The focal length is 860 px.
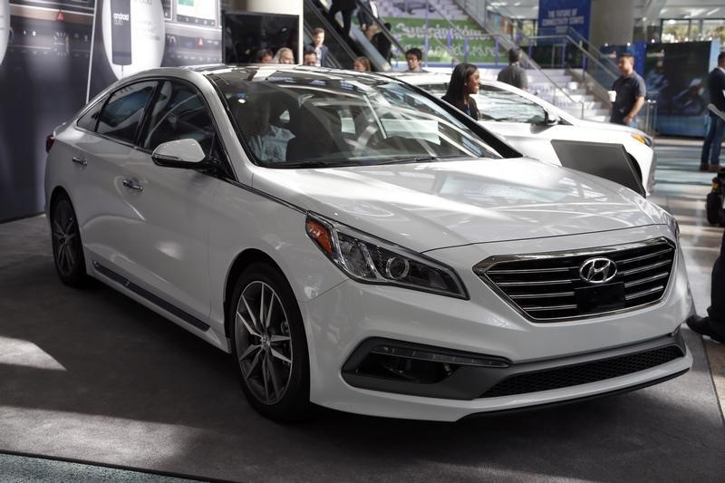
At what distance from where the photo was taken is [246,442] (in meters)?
3.30

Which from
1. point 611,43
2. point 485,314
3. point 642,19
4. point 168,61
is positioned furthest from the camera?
point 642,19

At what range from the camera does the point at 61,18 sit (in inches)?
340

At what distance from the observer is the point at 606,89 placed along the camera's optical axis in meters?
20.3

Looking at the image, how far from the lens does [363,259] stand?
301 centimetres

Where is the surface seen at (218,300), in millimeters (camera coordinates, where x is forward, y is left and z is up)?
(3684, 619, -254)

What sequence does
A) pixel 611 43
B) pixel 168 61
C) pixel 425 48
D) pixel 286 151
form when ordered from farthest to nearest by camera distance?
1. pixel 611 43
2. pixel 425 48
3. pixel 168 61
4. pixel 286 151

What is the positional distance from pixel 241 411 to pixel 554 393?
4.40 feet

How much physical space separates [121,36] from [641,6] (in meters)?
31.5

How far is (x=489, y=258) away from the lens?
2.92 metres

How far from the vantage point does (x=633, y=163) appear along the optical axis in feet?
29.5

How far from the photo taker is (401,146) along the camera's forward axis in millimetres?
4129

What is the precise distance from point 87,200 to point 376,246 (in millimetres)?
2628

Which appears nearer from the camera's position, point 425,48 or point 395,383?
point 395,383

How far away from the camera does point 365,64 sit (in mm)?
12203

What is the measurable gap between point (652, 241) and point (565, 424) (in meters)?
0.83

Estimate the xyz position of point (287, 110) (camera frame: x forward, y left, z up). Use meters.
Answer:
(4.04, 0.35, 0.62)

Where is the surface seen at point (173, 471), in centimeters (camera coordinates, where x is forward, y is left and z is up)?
(305, 67, -82)

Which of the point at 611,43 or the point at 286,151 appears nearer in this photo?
the point at 286,151

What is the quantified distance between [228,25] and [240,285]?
286 inches

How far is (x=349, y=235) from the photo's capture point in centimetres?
306

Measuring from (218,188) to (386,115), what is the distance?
3.36ft

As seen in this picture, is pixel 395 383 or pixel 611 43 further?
pixel 611 43
